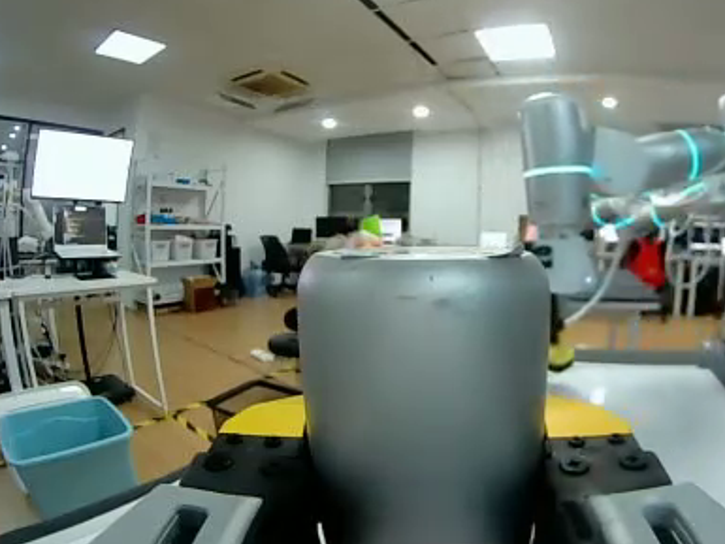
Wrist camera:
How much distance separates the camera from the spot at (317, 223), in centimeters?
622.6 cm.
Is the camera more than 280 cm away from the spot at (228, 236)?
Yes.
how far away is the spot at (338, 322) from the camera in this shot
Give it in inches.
Around 2.8 in.
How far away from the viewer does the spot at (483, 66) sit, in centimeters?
335.7 cm or so.
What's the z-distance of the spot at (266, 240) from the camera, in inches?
220.8 in, roughly.
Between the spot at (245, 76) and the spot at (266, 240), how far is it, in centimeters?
Close to 242.3 cm.
